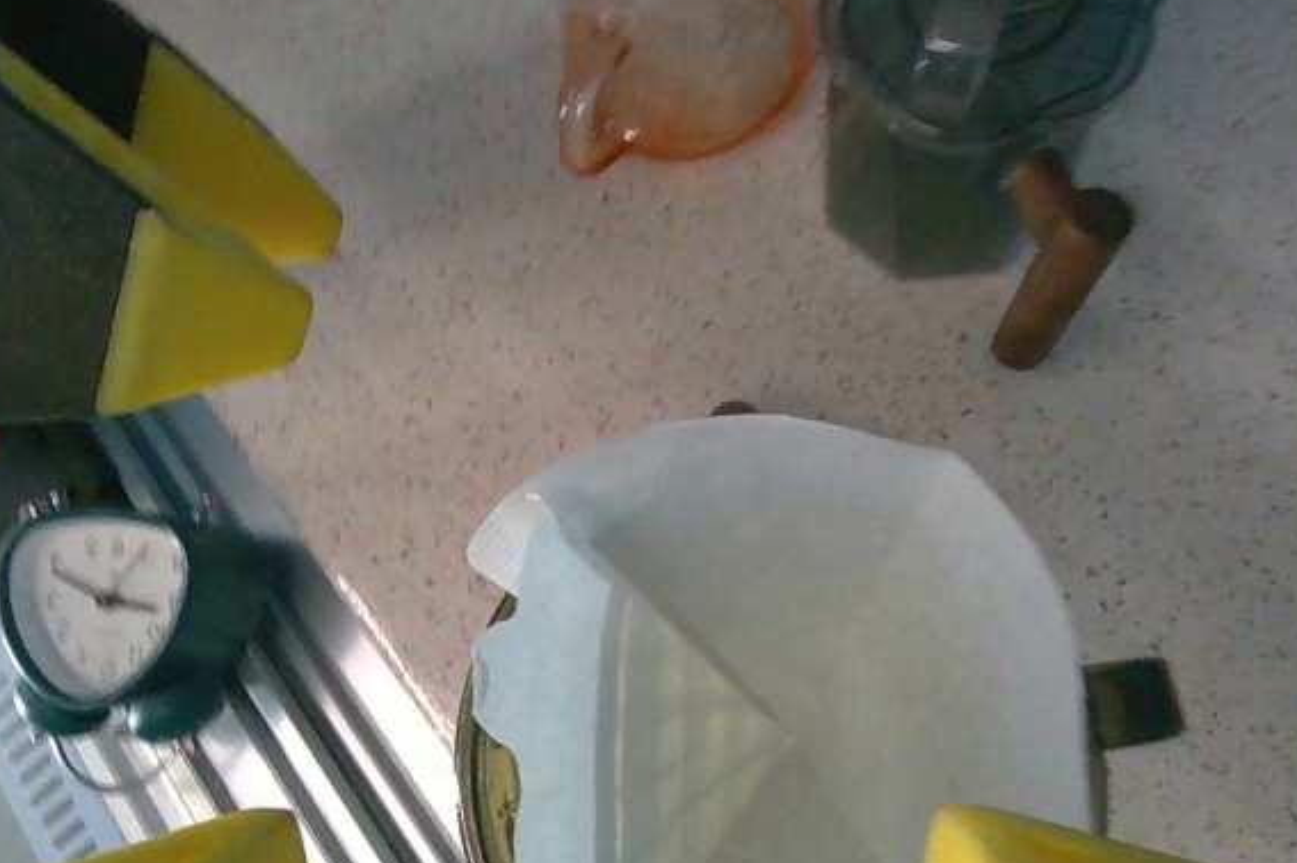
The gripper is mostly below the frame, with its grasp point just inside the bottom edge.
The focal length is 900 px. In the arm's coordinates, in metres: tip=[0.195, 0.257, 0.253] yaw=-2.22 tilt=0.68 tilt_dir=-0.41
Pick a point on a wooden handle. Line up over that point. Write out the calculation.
Wooden handle: at (1085, 238)
Going straight down, the gripper lands at: (689, 784)
Gap right in the picture ~ 0.105 m
Gap up in the picture ~ 0.139 m
Picture right, in the arm's axes = (cos(yaw), sin(yaw)) = (cos(-2.22), sin(-2.22)) = (-0.605, -0.797)
Picture up, in the arm's axes = (-sin(yaw), cos(yaw)) = (0.797, -0.605)
Move = gap right * picture right + gap up * picture up = 0.105 * (-0.605, -0.797) + 0.139 * (0.797, -0.605) = (0.047, -0.168) m
Goal = tip + move = (0.195, 0.257) + (0.047, -0.168) = (0.242, 0.089) m
Distance to move = sqrt(0.047**2 + (-0.168)**2) = 0.174 m
Already lined up (within 0.02 m)? 0.174 >= 0.02, so no
